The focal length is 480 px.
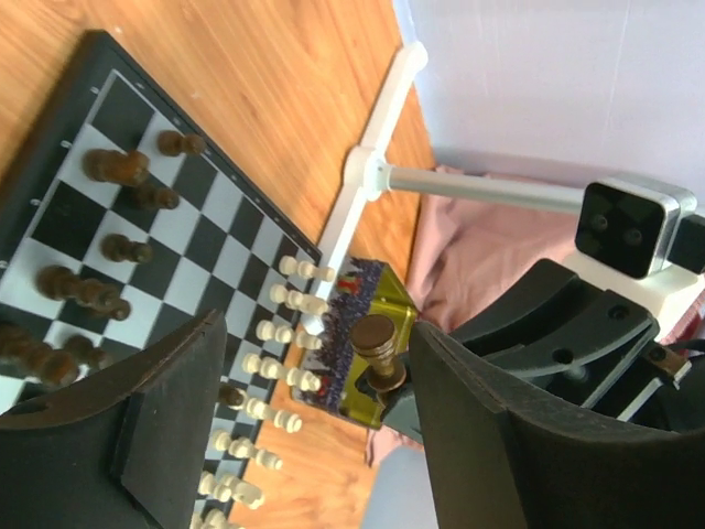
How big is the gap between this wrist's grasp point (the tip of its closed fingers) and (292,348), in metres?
0.338

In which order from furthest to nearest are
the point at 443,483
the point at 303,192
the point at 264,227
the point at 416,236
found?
the point at 416,236 → the point at 303,192 → the point at 264,227 → the point at 443,483

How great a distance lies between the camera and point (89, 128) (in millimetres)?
227

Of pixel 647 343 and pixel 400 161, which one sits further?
pixel 400 161

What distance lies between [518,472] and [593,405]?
0.527 ft

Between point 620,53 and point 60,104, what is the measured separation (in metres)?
0.574

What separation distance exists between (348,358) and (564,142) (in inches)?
18.18

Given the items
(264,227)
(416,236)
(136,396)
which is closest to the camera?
(136,396)

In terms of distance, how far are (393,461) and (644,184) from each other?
0.774 m

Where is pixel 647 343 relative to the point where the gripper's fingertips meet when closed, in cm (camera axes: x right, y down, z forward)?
(13.6, 1.3, 6.0)

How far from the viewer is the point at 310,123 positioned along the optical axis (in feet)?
1.433

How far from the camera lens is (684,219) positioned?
222 mm

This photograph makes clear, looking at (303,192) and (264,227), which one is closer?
(264,227)

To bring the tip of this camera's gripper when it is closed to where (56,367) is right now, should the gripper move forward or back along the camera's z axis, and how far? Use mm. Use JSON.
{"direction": "forward", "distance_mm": 35}

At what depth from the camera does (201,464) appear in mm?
125

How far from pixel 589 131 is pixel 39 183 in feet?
2.199

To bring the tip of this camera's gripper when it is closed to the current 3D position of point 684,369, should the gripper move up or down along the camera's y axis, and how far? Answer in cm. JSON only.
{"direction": "down", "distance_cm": 2.3}

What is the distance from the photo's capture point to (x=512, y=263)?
0.724 m

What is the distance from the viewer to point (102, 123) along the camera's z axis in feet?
0.765

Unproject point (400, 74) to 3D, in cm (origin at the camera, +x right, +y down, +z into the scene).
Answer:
(5.5, -22.2, 56.1)

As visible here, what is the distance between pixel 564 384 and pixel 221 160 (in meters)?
0.243

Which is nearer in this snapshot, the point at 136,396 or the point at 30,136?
the point at 136,396

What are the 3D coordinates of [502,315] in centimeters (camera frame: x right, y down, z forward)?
(6.8, 2.4, 22.3)

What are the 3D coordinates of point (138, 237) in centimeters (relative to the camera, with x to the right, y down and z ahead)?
(-12.3, -1.5, 26.4)

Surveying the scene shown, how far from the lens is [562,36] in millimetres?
553

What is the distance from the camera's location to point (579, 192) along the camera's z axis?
0.436 meters

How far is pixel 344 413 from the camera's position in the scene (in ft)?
1.745
